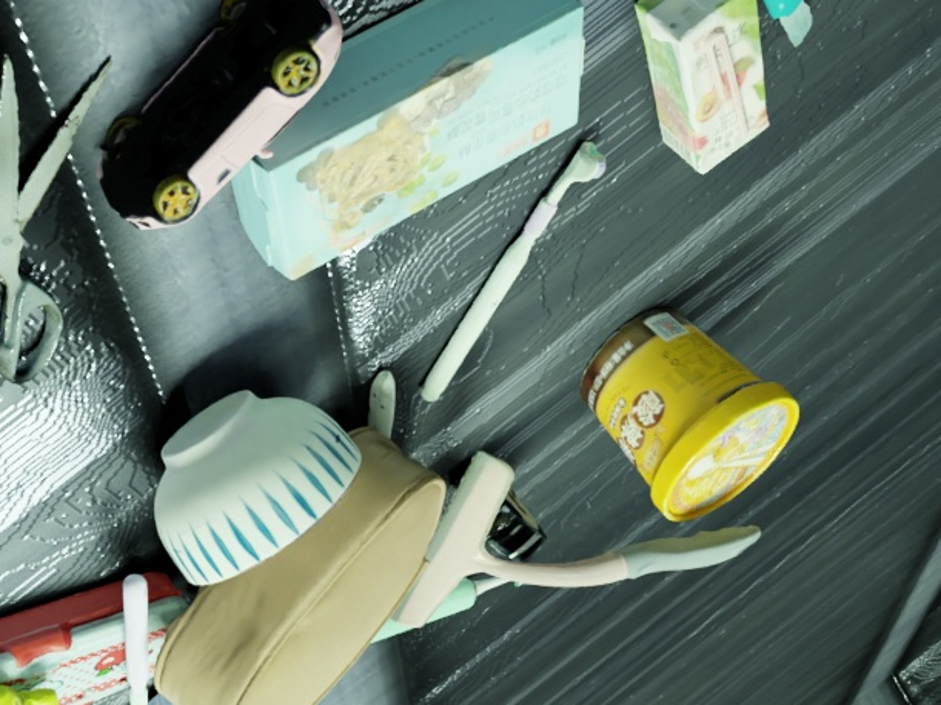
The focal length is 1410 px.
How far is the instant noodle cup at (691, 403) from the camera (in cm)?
99.9
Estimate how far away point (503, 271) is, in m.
0.830
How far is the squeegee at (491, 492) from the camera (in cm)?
97.1
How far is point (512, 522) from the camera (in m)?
0.986
